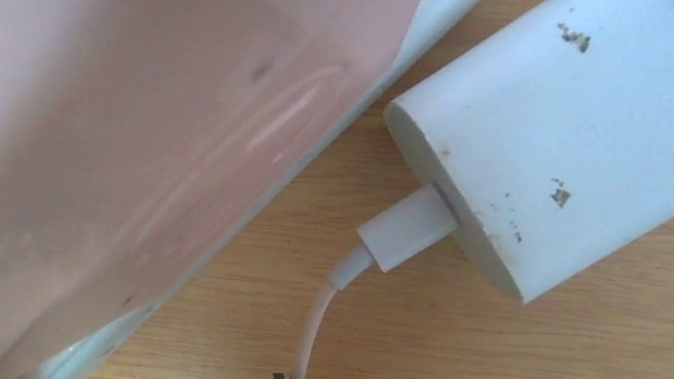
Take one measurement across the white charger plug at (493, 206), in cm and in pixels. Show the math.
Physical size ≈ 3.7 cm
Endpoints: (420, 83), (544, 291)
Size in the image = √((544 − 420)² + (291 − 83)²) = 242 px
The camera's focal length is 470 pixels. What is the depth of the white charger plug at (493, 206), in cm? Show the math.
Depth = focal length × physical size ÷ size in the image = 470 × 3.7 ÷ 242 = 7.2 cm
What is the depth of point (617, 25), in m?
0.064
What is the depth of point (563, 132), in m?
0.066
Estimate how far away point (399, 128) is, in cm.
8.5
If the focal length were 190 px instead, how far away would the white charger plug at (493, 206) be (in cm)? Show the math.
Depth = focal length × physical size ÷ size in the image = 190 × 3.7 ÷ 242 = 2.9 cm
